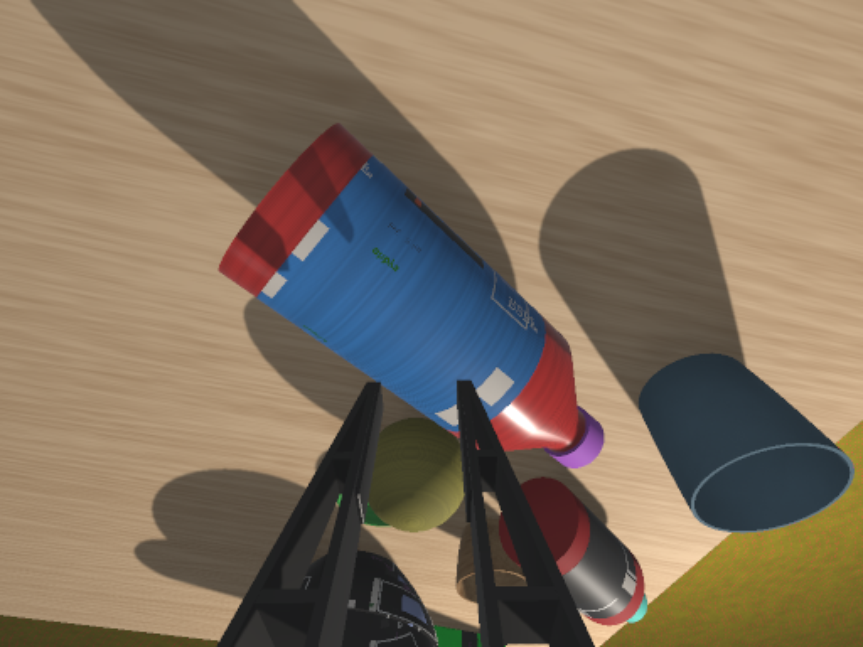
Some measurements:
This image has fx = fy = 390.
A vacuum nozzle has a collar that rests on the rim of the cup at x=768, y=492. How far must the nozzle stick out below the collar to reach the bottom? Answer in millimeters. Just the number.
62
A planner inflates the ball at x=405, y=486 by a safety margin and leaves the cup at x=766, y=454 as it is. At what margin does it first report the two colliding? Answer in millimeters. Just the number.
106
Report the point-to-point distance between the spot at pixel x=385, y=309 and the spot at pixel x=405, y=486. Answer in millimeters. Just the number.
114
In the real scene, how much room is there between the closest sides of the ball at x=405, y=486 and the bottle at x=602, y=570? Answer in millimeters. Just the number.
57
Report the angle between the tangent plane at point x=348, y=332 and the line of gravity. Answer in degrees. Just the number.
77
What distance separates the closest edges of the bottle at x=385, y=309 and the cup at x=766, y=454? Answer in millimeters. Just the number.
34
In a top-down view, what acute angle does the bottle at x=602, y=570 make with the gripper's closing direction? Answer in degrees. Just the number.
52
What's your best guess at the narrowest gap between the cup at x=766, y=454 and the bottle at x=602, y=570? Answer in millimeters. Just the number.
60
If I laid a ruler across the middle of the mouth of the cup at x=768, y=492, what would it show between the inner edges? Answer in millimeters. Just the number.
64
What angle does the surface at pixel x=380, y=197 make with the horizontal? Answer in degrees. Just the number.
63
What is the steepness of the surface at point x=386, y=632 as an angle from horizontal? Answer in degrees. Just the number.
55
